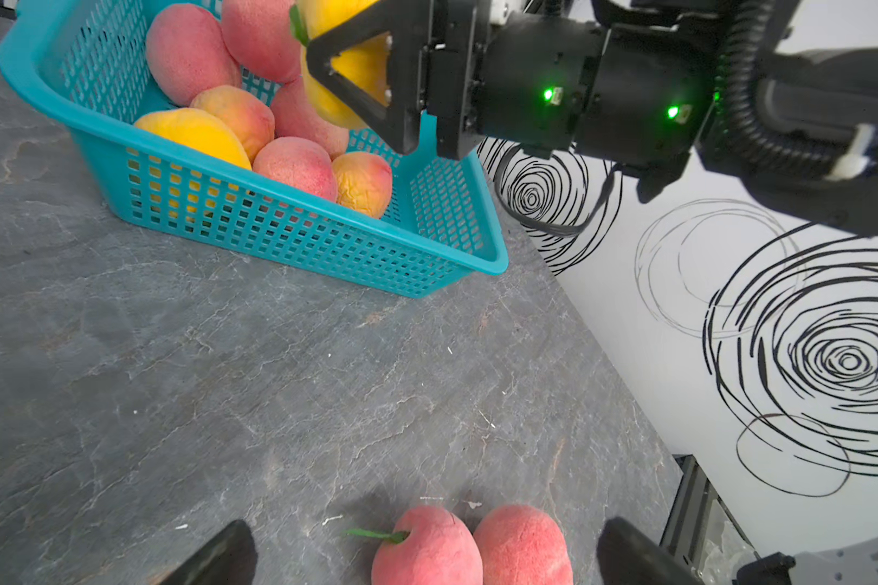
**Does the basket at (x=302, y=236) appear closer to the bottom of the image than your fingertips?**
Nope.

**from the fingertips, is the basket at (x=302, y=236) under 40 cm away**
Yep.

